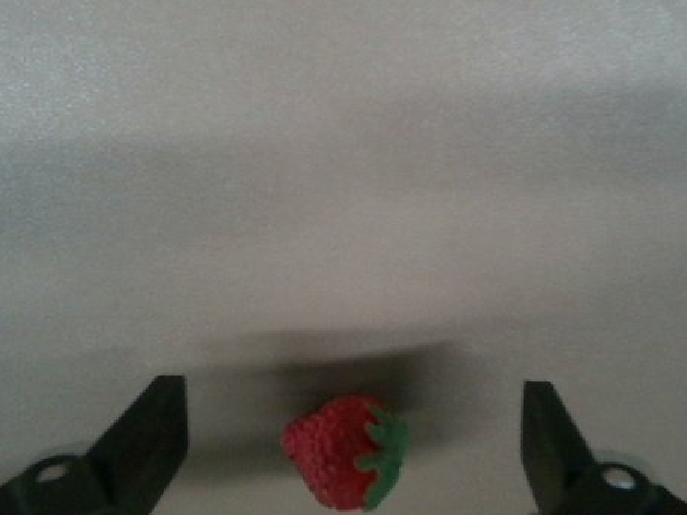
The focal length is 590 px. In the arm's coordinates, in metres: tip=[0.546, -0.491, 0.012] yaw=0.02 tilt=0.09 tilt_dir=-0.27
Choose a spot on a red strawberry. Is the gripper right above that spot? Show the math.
Red strawberry: at (345, 447)
Where the gripper would land: (355, 415)
Gap right in the picture ≈ -0.002 m
Gap up in the picture ≈ -0.006 m
Picture right, in the arm's axes = (cos(yaw), sin(yaw)) = (cos(0.02), sin(0.02)) = (1.000, 0.020)
Picture up, in the arm's axes = (-sin(yaw), cos(yaw)) = (-0.020, 1.000)
Move = gap right × picture right + gap up × picture up = -0.002 × (1.000, 0.020) + (-0.006) × (-0.020, 1.000) = (-0.002, -0.006) m
Target = tip + move = (0.546, -0.491) + (-0.002, -0.006) = (0.544, -0.497) m
Distance to move = √((-0.002)² + (-0.006)²) = 0.006 m
Lined up (within 0.02 m)? 0.006 < 0.02, so yes
